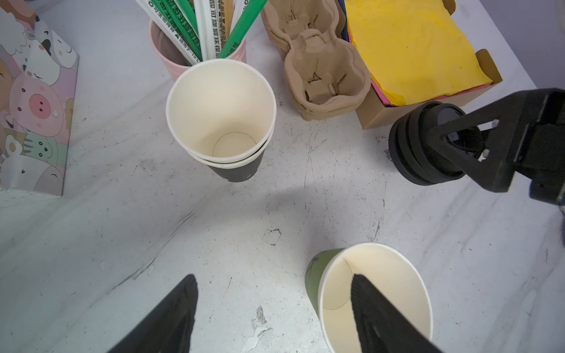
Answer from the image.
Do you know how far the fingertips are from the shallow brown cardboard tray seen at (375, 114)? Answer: approx. 10.4 inches
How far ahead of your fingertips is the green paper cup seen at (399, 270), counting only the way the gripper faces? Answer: approx. 2.2 inches
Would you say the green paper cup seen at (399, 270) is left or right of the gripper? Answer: right
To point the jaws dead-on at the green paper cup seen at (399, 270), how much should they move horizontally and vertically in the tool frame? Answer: right: 4.1 inches, down: 2.3 inches
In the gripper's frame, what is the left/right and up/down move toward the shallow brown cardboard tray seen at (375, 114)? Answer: right: 5.5 inches, up: 1.2 inches
